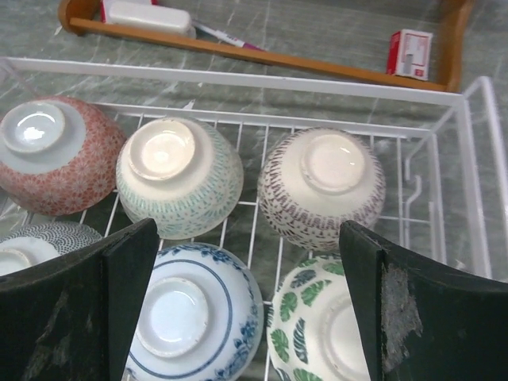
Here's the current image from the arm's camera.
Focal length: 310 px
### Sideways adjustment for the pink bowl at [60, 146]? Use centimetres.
left: 15.8 centimetres

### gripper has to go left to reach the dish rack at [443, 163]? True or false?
false

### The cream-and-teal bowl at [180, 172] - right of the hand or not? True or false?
false

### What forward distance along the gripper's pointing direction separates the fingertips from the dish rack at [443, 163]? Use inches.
approx. 6.3 inches

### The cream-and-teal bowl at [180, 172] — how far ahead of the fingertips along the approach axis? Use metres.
approx. 0.075 metres

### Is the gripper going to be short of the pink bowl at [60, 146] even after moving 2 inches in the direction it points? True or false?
true

